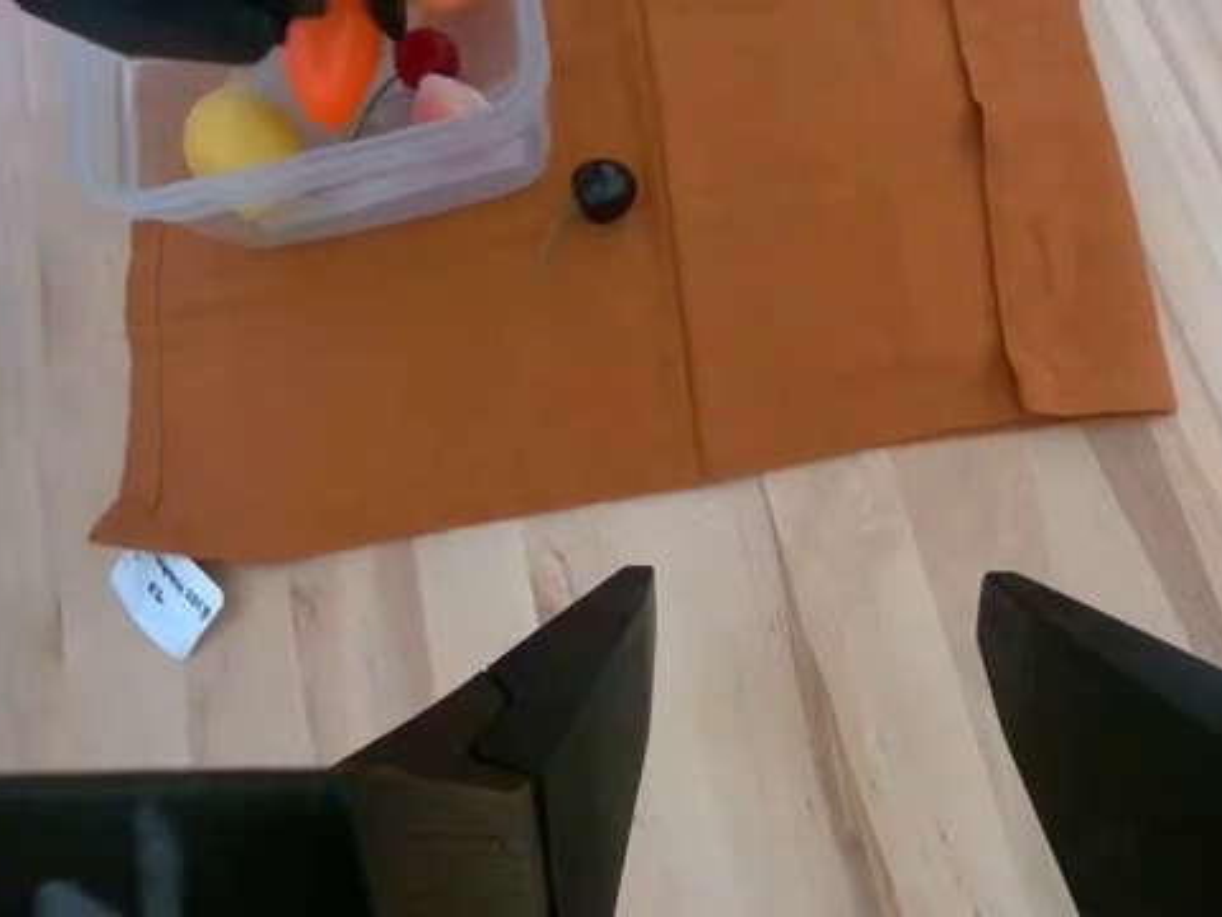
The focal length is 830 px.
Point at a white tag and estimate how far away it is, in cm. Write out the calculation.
Location: (169, 597)
Endpoints: (136, 623), (194, 565)
Apparent size = sqrt((194 - 136)^2 + (623 - 565)^2) = 82 px
True size ≈ 3.2 cm
Distance from the camera = focal length * true size / apparent size = 830 * 3.2 / 82 = 32.4 cm
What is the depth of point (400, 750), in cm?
6.1
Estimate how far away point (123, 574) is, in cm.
31.2
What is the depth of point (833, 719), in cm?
28.8
